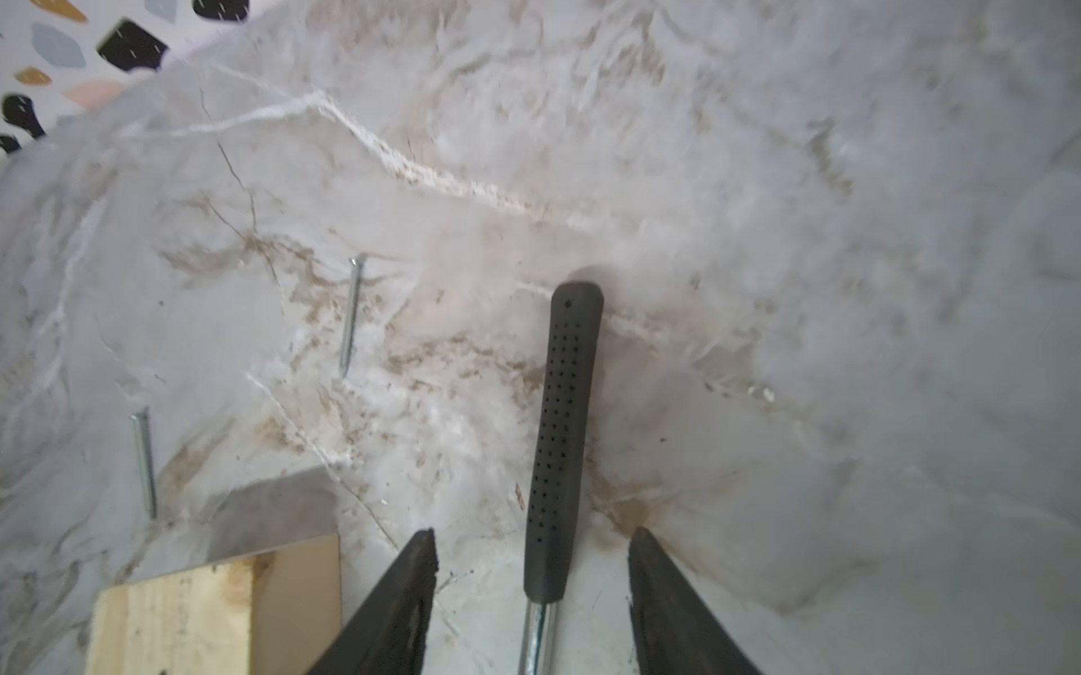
Input: would the handle at pixel 562,432 be more than 4 centimeters across
A. Yes
B. No
Output: B
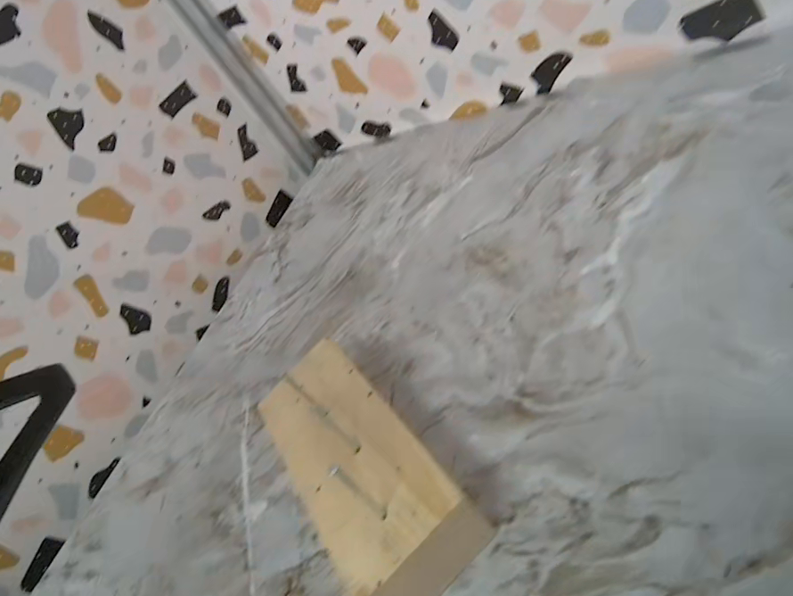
Input: would the pale wooden block at pixel 372,484 be more than 5 centimeters across
A. No
B. Yes
Output: B
